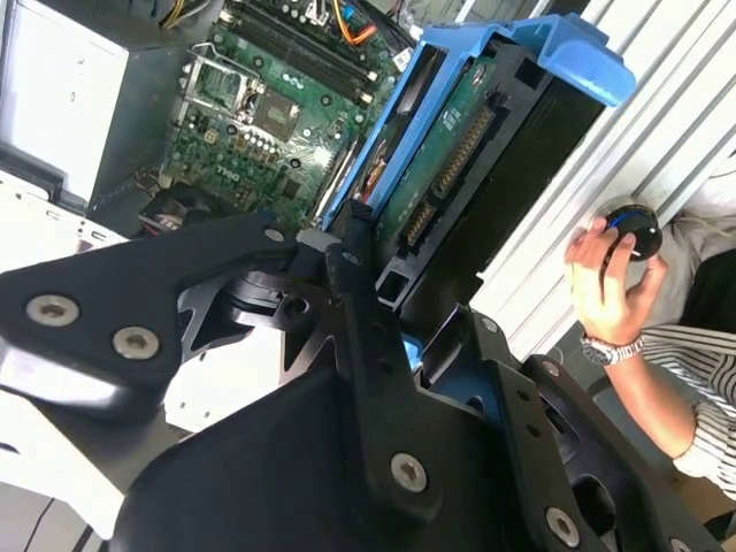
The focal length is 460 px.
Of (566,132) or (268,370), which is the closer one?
(566,132)

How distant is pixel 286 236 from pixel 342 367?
0.043 meters

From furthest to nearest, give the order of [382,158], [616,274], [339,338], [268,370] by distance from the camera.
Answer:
[268,370], [616,274], [382,158], [339,338]

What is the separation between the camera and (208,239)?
0.316 feet

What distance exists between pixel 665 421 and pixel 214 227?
76.1 centimetres

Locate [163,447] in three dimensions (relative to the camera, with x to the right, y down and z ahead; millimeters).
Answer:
(-29, 25, 65)

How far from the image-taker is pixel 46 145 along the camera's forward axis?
0.354 m

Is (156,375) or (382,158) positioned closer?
(156,375)

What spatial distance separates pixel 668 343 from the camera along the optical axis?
792 millimetres

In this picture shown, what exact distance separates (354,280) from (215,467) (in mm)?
59

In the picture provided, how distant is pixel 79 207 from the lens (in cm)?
37.7

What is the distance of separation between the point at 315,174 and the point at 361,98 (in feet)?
0.320

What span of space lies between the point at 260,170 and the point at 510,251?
0.311 meters

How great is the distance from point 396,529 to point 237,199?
1.635 ft

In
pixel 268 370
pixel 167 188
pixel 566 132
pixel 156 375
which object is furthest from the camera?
pixel 268 370

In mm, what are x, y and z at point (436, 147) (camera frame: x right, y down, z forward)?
(21, -37, 134)

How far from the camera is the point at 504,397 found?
0.089 meters

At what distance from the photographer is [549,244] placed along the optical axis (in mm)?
554

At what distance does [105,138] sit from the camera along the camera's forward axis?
35.0 centimetres

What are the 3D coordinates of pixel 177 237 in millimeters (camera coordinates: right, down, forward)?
(-38, -7, 92)

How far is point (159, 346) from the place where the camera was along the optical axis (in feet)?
0.223

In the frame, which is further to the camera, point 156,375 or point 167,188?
point 167,188

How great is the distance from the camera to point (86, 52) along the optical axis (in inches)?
12.61
